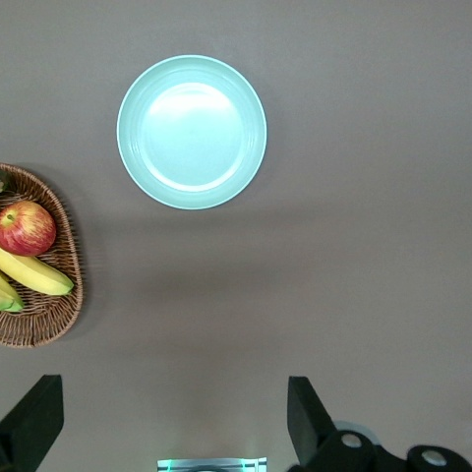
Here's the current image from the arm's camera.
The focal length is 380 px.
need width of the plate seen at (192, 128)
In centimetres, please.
I'd say 19.8 cm.
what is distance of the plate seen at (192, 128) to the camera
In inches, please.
20.5 in, roughly.
